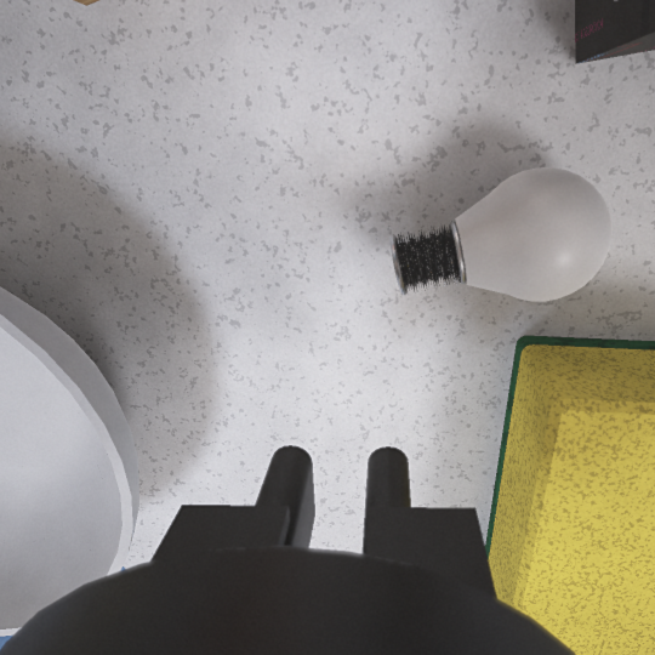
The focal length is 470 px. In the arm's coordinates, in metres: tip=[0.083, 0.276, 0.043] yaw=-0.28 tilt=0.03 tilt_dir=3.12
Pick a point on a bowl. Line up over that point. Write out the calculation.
Bowl: pixel (27, 462)
Going straight down, the gripper lands at: (360, 380)
Offset right in the picture ~ -0.121 m
Offset up in the picture ~ -0.035 m
Picture right, in the arm's axes = (cos(yaw), sin(yaw)) = (cos(-0.28), sin(-0.28)) = (0.961, -0.276)
Picture up, in the arm's axes = (-sin(yaw), cos(yaw)) = (0.276, 0.961)
Move = offset right * picture right + offset up * picture up = -0.121 * (0.961, -0.276) + (-0.035) * (0.276, 0.961) = (-0.126, 0.000) m
Target = tip + move = (0.083, 0.276) + (-0.126, 0.000) = (-0.043, 0.276) m
Distance to move = sqrt((-0.126)**2 + 0.000**2) = 0.126 m
Lined up already (within 0.02 m)? 0.126 >= 0.02, so no
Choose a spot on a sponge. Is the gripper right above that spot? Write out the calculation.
Sponge: pixel (636, 489)
Going straight down, the gripper lands at: (360, 380)
Offset right in the picture ~ 0.073 m
Offset up in the picture ~ -0.006 m
Picture right, in the arm's axes = (cos(yaw), sin(yaw)) = (cos(-0.28), sin(-0.28)) = (0.961, -0.276)
Picture up, in the arm's axes = (-sin(yaw), cos(yaw)) = (0.276, 0.961)
Move = offset right * picture right + offset up * picture up = 0.073 * (0.961, -0.276) + (-0.006) * (0.276, 0.961) = (0.068, -0.026) m
Target = tip + move = (0.083, 0.276) + (0.068, -0.026) = (0.151, 0.250) m
Distance to move = sqrt(0.068**2 + (-0.026)**2) = 0.073 m
Lined up (within 0.02 m)? 0.073 >= 0.02, so no
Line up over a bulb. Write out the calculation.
Bulb: pixel (516, 239)
Going straight down, the gripper lands at: (360, 380)
Offset right in the picture ~ 0.038 m
Offset up in the picture ~ 0.053 m
Picture right, in the arm's axes = (cos(yaw), sin(yaw)) = (cos(-0.28), sin(-0.28)) = (0.961, -0.276)
Picture up, in the arm's axes = (-sin(yaw), cos(yaw)) = (0.276, 0.961)
Move = offset right * picture right + offset up * picture up = 0.038 * (0.961, -0.276) + 0.053 * (0.276, 0.961) = (0.051, 0.040) m
Target = tip + move = (0.083, 0.276) + (0.051, 0.040) = (0.134, 0.316) m
Distance to move = sqrt(0.051**2 + 0.040**2) = 0.065 m
Lined up already (within 0.02 m)? 0.065 >= 0.02, so no
